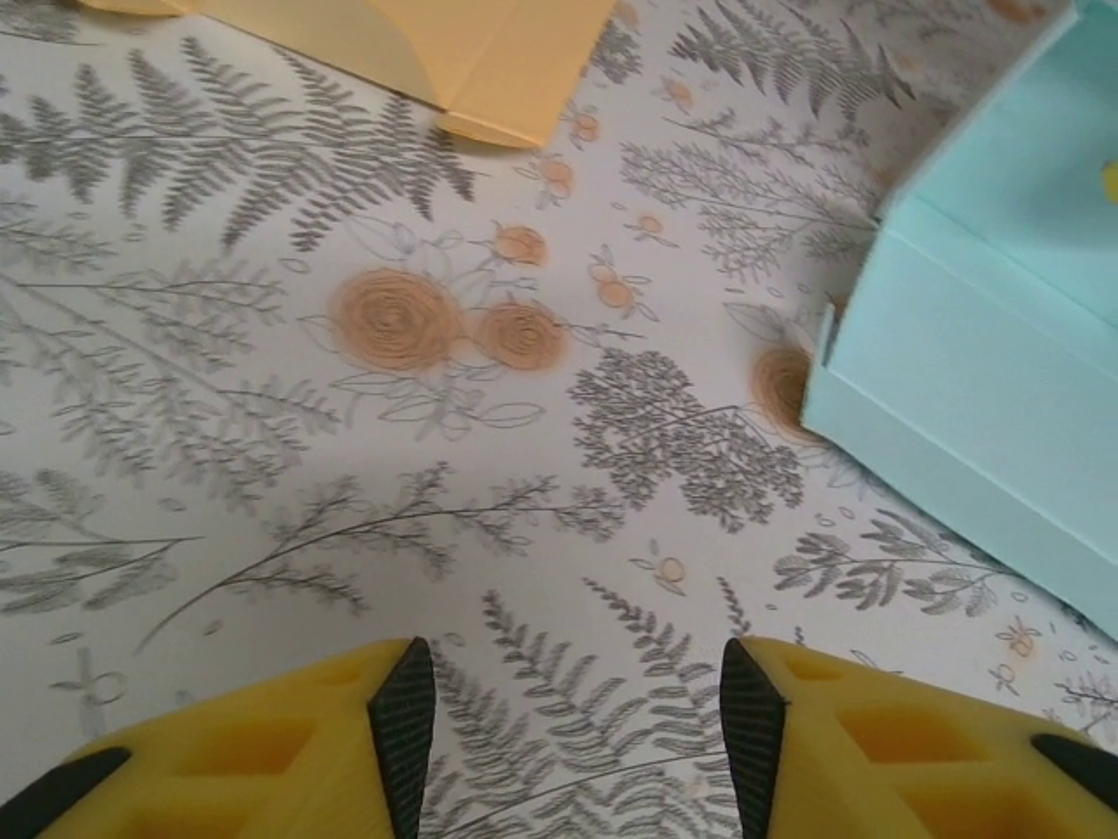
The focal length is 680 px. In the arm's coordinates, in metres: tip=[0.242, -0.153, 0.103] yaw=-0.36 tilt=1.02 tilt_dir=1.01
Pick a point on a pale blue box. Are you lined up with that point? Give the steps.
Pale blue box: at (965, 376)
Going straight down, the gripper lands at: (463, 736)
Gap right in the image ≈ 0.192 m
Gap up in the image ≈ 0.135 m
Image right, in the arm's axes = (cos(yaw), sin(yaw)) = (cos(-0.36), sin(-0.36)) = (0.936, -0.352)
Image up, in the arm's axes = (-sin(yaw), cos(yaw)) = (0.352, 0.936)
Move = gap right × image right + gap up × image up = 0.192 × (0.936, -0.352) + 0.135 × (0.352, 0.936) = (0.227, 0.059) m
Target = tip + move = (0.242, -0.153) + (0.227, 0.059) = (0.469, -0.094) m
Length of the move = √(0.227² + 0.059²) = 0.235 m
Lined up (within 0.02 m)? 0.235 ≥ 0.02, so no
